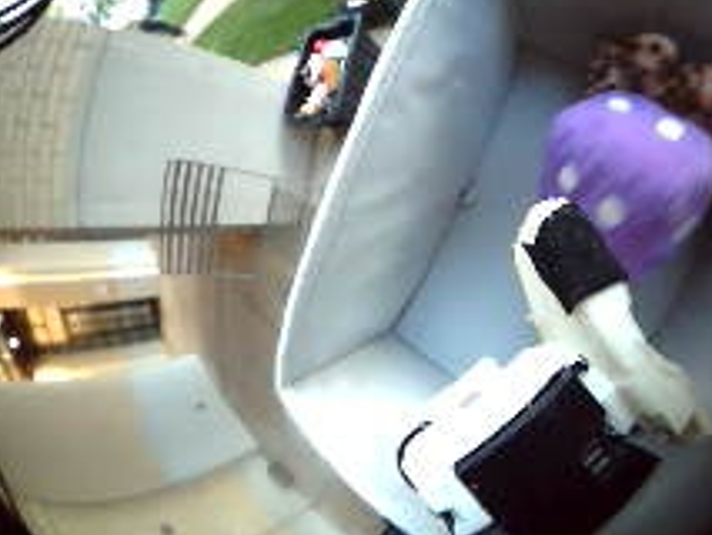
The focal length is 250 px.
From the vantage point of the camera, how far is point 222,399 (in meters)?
3.240

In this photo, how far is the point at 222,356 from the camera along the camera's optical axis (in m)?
2.908

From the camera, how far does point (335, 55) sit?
0.891 metres

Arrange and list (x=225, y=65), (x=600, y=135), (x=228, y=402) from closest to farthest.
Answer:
1. (x=600, y=135)
2. (x=225, y=65)
3. (x=228, y=402)

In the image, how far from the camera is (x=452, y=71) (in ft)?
0.358

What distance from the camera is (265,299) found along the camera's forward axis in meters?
1.993

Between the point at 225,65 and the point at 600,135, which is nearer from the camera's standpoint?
the point at 600,135

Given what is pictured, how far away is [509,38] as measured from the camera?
0.393ft

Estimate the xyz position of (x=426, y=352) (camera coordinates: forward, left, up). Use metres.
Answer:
(0.261, -0.072, -0.091)

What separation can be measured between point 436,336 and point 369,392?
91 mm

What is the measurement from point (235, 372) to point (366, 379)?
10.031 feet

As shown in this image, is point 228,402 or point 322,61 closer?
point 322,61

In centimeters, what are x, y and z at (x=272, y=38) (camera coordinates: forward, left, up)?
(155.7, 76.8, 190.2)

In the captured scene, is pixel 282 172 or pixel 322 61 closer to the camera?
pixel 322 61

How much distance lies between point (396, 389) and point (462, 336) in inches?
3.14

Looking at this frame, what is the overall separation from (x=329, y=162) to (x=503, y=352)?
1.314m

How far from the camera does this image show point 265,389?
7.442ft

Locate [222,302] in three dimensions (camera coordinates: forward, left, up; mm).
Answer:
(2629, 1441, -423)

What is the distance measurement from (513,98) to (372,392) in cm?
27.7

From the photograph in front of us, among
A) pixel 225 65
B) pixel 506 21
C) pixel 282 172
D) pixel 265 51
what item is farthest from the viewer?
pixel 265 51

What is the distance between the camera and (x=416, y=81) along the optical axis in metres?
0.100

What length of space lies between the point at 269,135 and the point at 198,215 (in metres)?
0.533

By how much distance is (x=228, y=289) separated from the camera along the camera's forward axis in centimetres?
245.6
